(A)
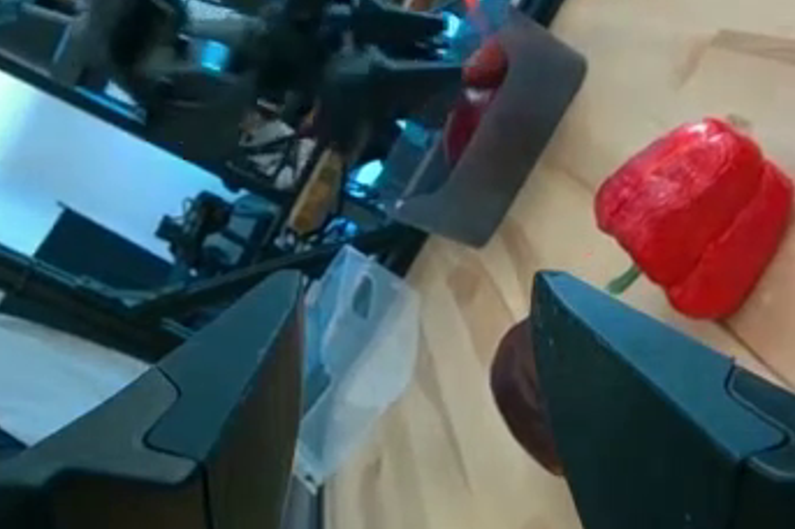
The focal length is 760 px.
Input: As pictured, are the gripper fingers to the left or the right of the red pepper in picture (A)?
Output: Left
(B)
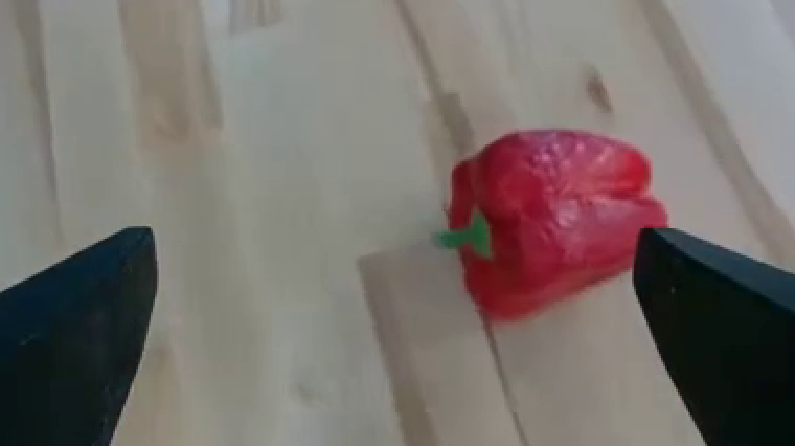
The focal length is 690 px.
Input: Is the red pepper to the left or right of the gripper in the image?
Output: Right
